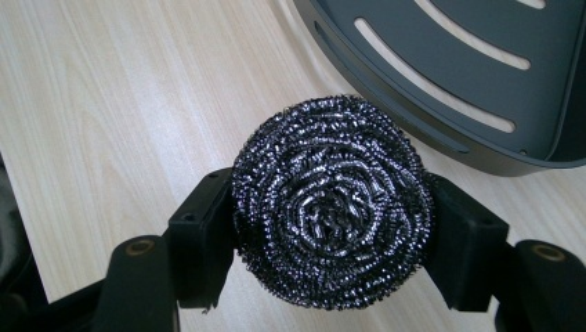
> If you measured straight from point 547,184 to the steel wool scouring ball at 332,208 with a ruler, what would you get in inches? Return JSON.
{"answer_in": 7.1}
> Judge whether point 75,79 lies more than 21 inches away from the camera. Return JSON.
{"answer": false}
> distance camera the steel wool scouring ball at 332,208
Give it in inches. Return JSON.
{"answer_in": 2.4}
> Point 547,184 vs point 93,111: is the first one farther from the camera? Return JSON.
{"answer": false}
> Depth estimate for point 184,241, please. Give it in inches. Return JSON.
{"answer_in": 2.6}
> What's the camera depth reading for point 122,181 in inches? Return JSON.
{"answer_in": 7.9}
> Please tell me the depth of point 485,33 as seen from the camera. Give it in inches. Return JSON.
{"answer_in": 7.3}
